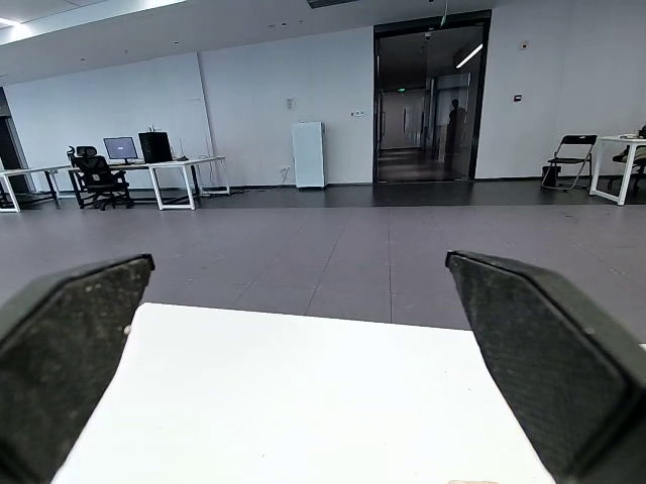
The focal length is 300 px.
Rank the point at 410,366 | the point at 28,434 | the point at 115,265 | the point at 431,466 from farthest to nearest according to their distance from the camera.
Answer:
the point at 410,366 > the point at 431,466 > the point at 115,265 > the point at 28,434

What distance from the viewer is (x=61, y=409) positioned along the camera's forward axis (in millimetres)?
61

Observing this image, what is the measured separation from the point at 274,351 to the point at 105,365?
35.2cm

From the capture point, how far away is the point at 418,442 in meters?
0.281

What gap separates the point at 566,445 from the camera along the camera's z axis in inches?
2.21

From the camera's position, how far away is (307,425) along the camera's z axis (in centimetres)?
30.5

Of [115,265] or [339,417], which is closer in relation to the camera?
[115,265]

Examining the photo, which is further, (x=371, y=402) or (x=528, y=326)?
(x=371, y=402)

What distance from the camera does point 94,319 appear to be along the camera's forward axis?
7.2 cm

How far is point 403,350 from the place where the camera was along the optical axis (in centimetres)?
39.3

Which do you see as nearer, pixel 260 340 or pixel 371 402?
pixel 371 402

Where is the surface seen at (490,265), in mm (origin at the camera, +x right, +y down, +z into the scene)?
(44, 4, 77)

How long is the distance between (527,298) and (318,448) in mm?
280

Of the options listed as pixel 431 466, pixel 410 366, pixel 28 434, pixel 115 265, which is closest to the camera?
pixel 28 434

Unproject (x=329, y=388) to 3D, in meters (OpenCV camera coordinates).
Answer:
(0.016, 0.156, 0.345)

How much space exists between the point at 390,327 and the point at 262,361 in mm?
183

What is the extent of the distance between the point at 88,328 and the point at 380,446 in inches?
11.31

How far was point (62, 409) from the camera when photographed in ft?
0.200

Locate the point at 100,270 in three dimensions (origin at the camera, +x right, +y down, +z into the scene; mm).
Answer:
(-52, 5, 75)

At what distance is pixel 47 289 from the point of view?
0.062 meters

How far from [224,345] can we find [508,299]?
1.367ft

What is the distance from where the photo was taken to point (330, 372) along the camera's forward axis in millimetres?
368

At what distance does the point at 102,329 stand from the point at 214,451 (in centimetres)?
27.4
